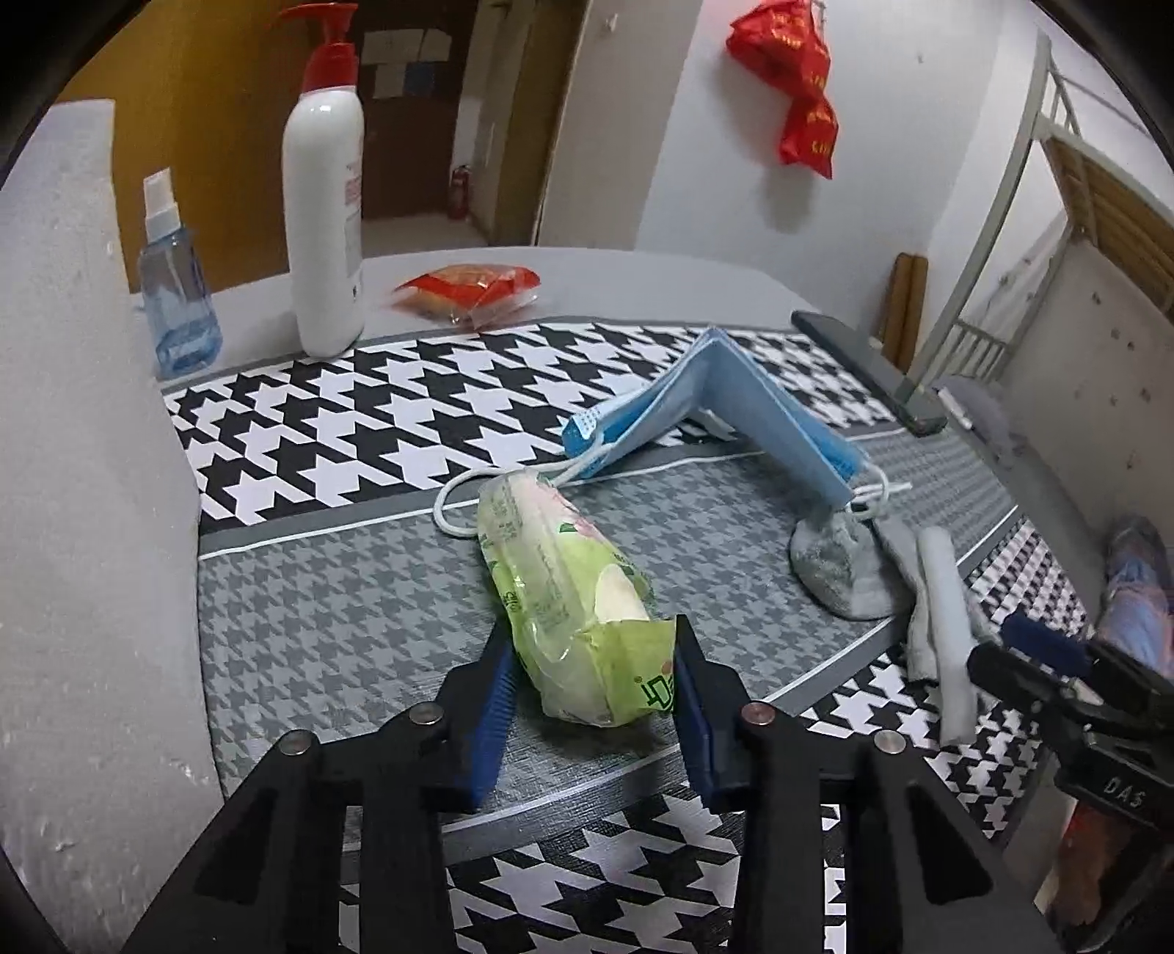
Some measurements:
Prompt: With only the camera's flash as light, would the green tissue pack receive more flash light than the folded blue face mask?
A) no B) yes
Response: B

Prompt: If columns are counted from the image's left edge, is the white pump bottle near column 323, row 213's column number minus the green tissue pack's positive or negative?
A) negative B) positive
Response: A

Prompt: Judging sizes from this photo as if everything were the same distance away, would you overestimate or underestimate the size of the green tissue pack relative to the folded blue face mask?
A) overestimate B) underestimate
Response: A

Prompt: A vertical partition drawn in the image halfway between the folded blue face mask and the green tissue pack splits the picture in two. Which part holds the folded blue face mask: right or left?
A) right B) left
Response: A

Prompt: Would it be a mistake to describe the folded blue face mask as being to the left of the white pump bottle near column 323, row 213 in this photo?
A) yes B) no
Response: A

